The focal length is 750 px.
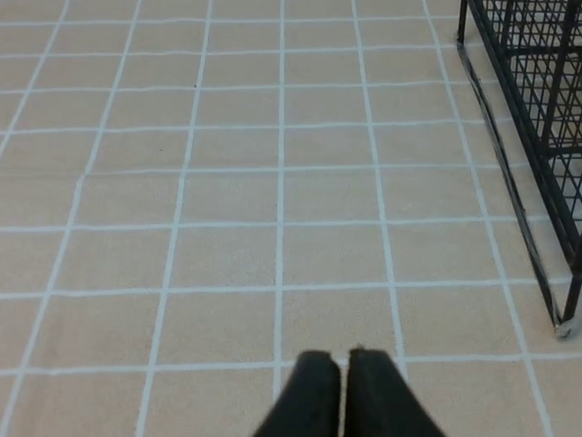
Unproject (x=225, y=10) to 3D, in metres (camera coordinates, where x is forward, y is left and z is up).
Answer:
(0.508, 0.044, 0.140)

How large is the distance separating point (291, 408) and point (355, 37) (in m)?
0.412

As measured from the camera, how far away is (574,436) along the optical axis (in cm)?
26.2

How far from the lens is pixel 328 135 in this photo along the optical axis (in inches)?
15.78

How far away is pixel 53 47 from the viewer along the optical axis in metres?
0.474

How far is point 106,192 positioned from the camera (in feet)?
1.210

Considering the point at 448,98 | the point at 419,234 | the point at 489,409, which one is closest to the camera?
the point at 489,409

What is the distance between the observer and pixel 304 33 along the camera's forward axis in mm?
483

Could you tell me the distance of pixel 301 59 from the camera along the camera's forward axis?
459 mm

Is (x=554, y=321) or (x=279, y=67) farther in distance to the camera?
(x=279, y=67)

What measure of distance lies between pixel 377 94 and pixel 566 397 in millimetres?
213

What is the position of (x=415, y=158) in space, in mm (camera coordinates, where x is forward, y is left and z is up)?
(383, -64, 31)

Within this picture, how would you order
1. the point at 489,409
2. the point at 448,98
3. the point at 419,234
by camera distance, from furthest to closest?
the point at 448,98 → the point at 419,234 → the point at 489,409

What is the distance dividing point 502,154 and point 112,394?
22.5 cm

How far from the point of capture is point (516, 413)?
0.270 m

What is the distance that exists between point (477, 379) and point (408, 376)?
0.026 meters

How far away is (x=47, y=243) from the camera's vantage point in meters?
0.343

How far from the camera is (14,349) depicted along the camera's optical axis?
11.76 inches

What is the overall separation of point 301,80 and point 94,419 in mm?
241

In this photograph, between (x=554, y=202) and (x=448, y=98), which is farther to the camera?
(x=448, y=98)

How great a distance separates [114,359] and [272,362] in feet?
0.199

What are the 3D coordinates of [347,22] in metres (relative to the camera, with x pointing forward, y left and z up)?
(0.494, -0.037, 0.129)
